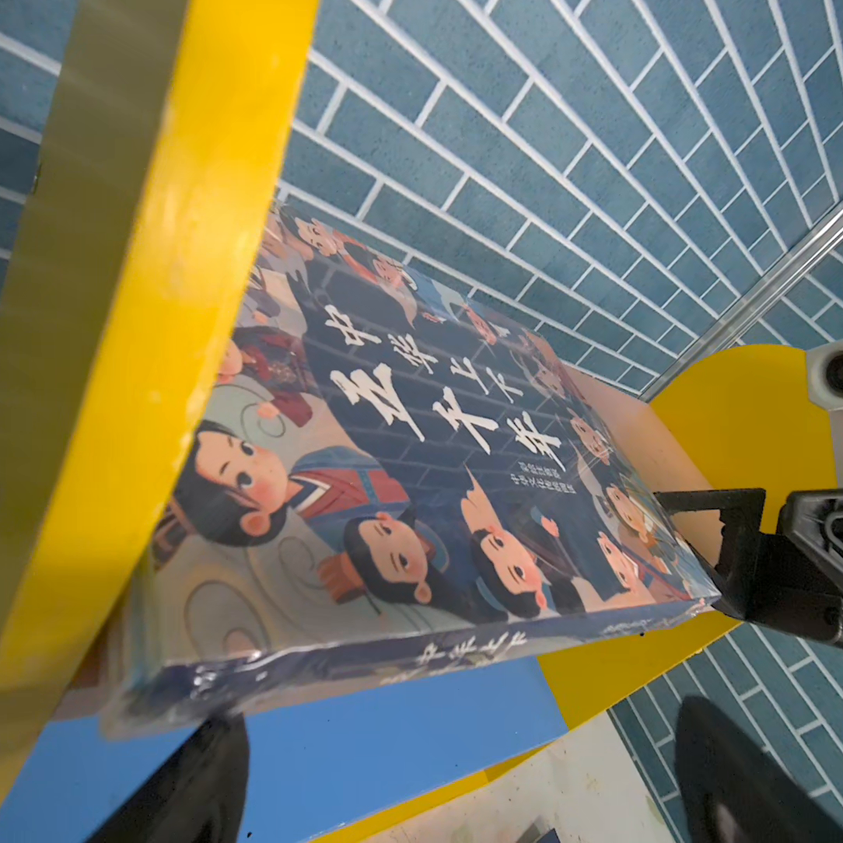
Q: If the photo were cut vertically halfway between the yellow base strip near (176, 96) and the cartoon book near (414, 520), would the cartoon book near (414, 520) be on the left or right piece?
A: right
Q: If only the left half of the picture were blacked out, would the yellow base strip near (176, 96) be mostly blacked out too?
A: yes
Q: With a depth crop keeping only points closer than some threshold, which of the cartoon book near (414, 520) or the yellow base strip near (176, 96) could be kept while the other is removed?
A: the yellow base strip
